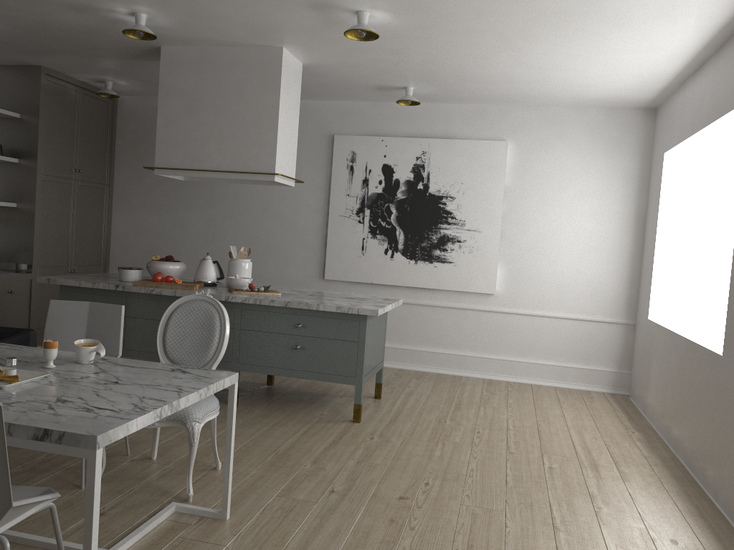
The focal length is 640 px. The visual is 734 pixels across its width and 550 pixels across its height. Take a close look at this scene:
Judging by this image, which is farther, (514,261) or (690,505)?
(514,261)

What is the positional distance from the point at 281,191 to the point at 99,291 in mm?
2127

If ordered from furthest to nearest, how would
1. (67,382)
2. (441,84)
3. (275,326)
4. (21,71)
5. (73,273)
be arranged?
(73,273) > (21,71) > (441,84) > (275,326) > (67,382)

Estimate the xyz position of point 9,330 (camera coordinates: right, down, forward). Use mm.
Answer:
(-1705, 265, 3033)

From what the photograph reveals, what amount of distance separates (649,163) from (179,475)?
4345mm

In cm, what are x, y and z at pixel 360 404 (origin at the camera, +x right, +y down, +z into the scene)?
(-4, 80, 392)

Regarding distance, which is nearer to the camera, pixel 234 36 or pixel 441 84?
pixel 234 36

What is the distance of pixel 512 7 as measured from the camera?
325 centimetres

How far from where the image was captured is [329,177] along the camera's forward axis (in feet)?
19.1

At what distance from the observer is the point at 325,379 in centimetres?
396

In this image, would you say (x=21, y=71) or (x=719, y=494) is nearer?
(x=719, y=494)

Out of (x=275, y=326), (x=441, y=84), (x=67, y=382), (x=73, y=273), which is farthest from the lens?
(x=73, y=273)

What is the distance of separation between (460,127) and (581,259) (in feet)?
5.05

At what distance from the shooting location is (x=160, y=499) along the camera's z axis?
2630 mm

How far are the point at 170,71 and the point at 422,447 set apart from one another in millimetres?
3034

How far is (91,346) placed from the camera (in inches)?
95.4

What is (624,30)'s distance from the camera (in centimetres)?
347

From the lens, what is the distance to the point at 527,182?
214 inches

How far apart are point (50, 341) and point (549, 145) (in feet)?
14.2

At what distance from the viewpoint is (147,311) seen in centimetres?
422

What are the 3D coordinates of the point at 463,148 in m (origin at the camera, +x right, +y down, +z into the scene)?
(0.84, -1.10, 5.52)

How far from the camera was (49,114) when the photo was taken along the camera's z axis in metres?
5.42

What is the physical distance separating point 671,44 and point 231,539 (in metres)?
3.46
